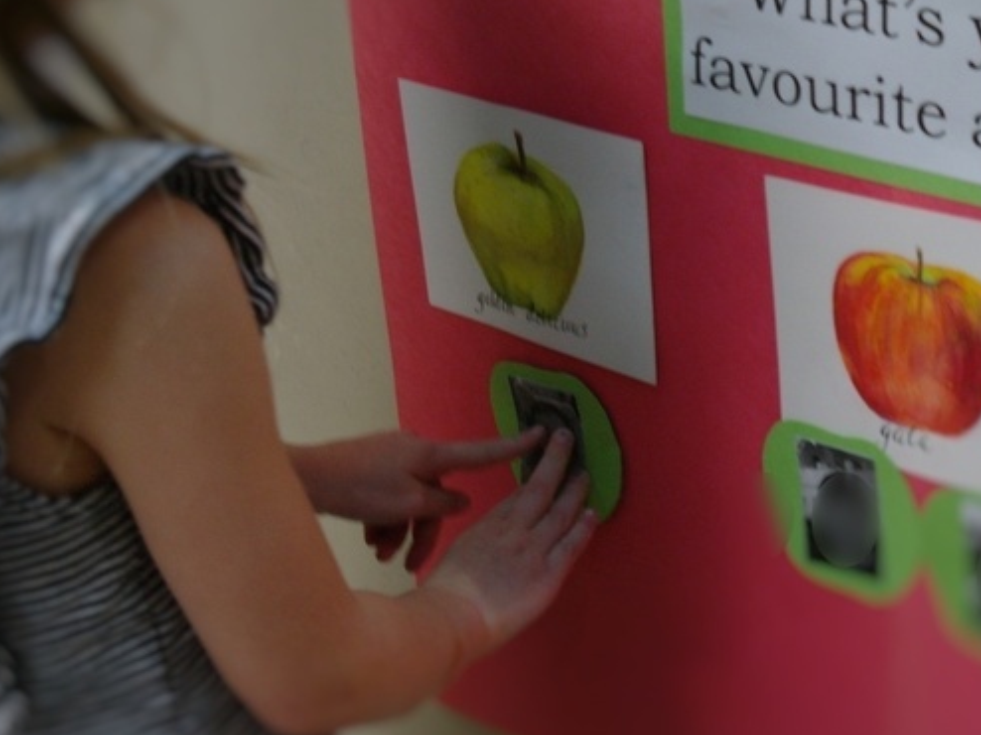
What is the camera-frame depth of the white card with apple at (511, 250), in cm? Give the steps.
Opposite edges: (399, 80), (654, 383)
True span across the line of sight ≈ 16.2 cm
Apparent span = √((654 − 399)² + (383 − 80)²) = 396 px
Focal length ≈ 1850 px
Distance = focal length × true span ÷ apparent span = 1850 × 16.2 ÷ 396 = 75.7 cm
